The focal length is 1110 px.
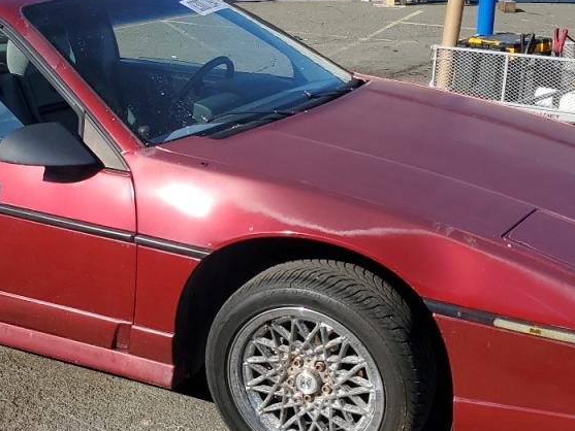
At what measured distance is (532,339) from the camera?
10.4ft

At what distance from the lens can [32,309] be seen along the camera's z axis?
12.7 ft

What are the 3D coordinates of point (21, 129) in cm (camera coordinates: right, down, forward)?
(-90, -29, 368)

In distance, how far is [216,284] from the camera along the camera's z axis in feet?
12.1

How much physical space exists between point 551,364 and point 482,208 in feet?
1.81

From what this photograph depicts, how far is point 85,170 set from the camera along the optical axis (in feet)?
12.0

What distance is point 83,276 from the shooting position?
3713 mm

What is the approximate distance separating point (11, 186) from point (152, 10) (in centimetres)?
104

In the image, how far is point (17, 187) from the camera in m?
3.76

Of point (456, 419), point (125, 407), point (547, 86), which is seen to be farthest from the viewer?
point (547, 86)

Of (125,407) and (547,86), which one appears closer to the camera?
(125,407)

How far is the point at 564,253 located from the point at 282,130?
3.62 feet

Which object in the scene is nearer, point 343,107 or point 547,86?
point 343,107

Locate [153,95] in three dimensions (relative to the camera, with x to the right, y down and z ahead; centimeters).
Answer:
(-48, -43, 396)

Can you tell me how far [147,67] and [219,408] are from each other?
53.5 inches

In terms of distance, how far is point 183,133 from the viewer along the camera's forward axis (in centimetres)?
381

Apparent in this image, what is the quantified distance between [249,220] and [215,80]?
0.98 m

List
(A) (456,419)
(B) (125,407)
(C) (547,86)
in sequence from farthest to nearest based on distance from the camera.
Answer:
(C) (547,86)
(B) (125,407)
(A) (456,419)

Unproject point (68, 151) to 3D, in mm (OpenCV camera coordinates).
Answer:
(-721, -213, 3602)

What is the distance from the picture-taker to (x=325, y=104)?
14.1ft

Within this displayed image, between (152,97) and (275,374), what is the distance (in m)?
1.13

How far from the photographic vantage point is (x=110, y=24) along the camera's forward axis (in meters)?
4.18
